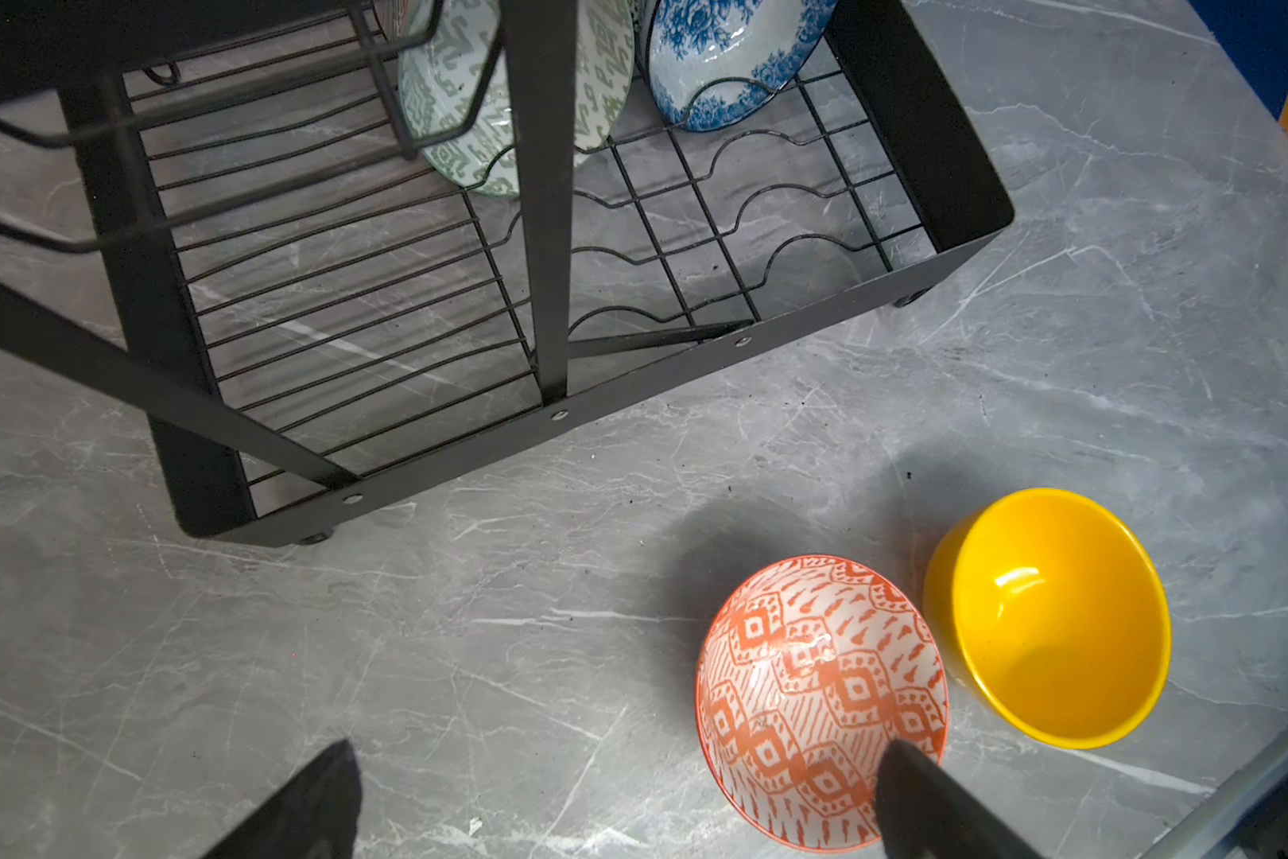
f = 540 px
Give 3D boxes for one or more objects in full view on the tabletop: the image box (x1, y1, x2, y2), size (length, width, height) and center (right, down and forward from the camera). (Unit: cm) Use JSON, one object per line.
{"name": "yellow bowl", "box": [923, 488, 1172, 748], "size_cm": [11.2, 10.8, 5.9], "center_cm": [19.1, 8.9, 28.1]}

